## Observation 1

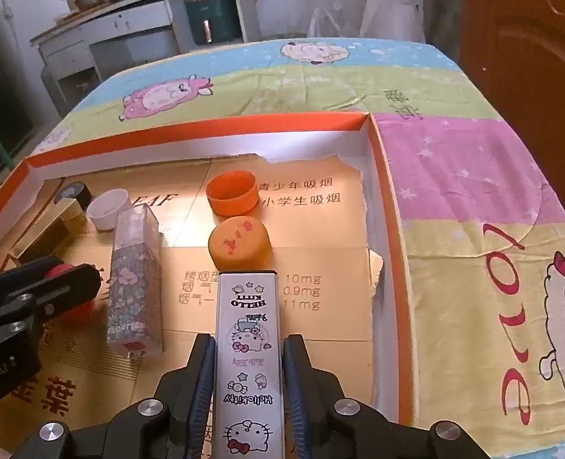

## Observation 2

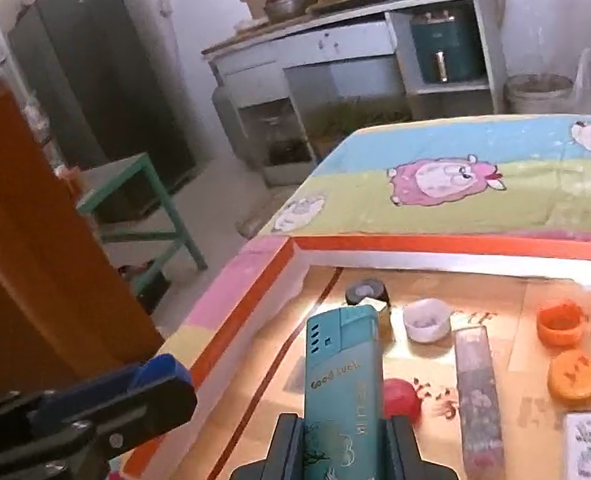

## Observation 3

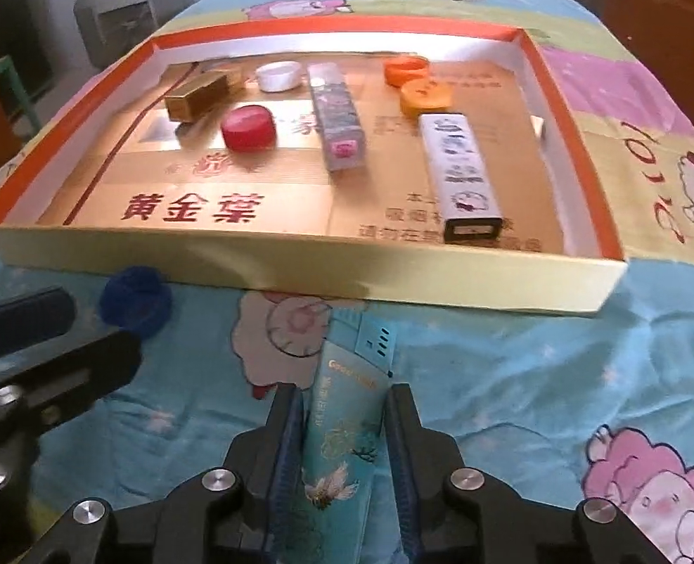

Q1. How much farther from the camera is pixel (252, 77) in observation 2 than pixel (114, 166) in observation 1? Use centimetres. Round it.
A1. 168

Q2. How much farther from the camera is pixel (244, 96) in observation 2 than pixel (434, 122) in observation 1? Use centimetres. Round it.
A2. 176

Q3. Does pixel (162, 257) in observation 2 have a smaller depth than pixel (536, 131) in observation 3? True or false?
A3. false

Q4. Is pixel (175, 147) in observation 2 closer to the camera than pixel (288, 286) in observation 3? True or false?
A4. false

